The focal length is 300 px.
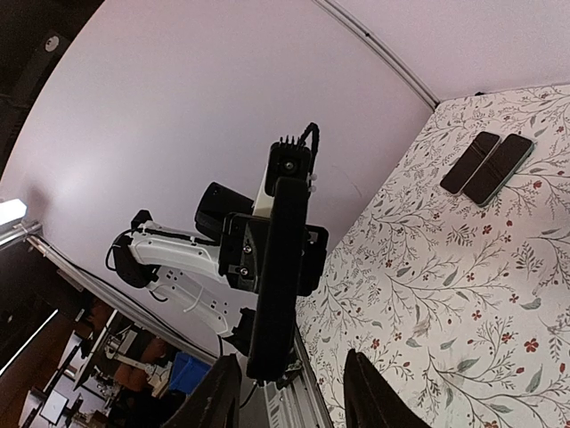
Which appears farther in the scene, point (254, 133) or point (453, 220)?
point (254, 133)

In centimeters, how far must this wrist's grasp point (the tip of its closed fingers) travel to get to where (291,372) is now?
54.0

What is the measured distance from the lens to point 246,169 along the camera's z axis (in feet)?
2.50

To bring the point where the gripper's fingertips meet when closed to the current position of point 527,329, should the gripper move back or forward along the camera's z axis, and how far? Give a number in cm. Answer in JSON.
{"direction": "forward", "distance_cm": 15.2}

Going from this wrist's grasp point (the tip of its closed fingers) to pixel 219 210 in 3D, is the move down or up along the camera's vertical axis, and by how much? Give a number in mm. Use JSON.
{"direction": "up", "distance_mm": 55}

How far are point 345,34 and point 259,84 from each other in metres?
0.28

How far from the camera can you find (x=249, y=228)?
259mm

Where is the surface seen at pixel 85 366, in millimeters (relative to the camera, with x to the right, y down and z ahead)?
(-689, 526, 788)

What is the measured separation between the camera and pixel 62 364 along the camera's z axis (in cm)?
289.6

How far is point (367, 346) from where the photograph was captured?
1.496 feet

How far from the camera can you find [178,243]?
0.43 meters

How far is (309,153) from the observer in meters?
0.25

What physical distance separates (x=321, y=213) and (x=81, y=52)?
0.81m

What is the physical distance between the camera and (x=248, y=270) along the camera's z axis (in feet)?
0.87

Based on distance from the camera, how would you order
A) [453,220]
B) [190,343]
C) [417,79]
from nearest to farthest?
[453,220]
[417,79]
[190,343]

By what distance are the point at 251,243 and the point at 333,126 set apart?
23.65 inches

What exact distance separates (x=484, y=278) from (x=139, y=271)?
538 mm

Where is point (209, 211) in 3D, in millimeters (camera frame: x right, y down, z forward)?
(-91, -1, 351)

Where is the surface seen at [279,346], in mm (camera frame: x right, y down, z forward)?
(-2, 40, 85)

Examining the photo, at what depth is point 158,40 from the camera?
2.135ft

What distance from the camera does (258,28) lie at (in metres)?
0.69

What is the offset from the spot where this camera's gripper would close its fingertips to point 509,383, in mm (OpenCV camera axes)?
(234, 128, 131)

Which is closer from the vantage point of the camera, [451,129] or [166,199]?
[451,129]

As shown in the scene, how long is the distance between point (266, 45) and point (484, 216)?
2.103ft

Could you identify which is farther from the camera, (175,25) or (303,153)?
(175,25)

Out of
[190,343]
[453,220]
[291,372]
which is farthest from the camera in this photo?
[190,343]

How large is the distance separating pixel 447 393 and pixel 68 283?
1069 mm
